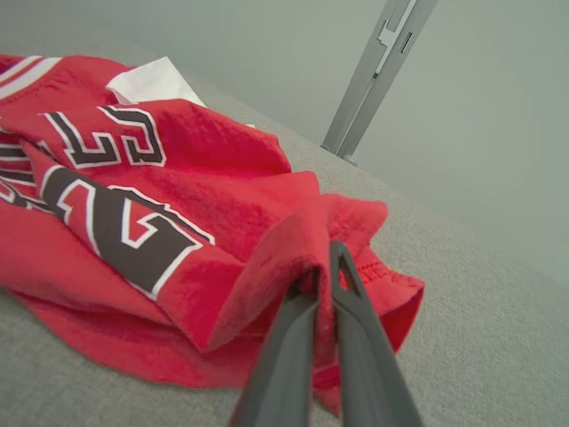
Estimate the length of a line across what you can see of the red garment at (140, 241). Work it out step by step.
Real size ≈ 15.6 cm
Opposite edges: (88, 356), (203, 107)
Size in pixels = √((203 - 88)² + (356 - 107)²) = 274 px
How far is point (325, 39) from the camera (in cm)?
54.6
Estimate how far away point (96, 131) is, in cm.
17.5
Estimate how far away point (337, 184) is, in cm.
30.7
